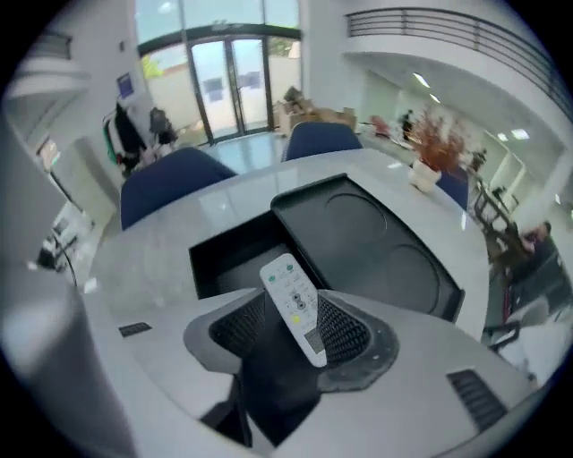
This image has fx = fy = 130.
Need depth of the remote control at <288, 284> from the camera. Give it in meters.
0.152 meters
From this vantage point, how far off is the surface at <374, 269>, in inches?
5.0 inches
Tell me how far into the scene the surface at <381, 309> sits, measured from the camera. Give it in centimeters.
6.3 centimeters
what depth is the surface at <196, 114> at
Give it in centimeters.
214.6 centimeters
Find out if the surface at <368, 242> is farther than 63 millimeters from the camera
Yep
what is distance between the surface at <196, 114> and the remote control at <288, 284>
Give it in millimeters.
3809 millimeters
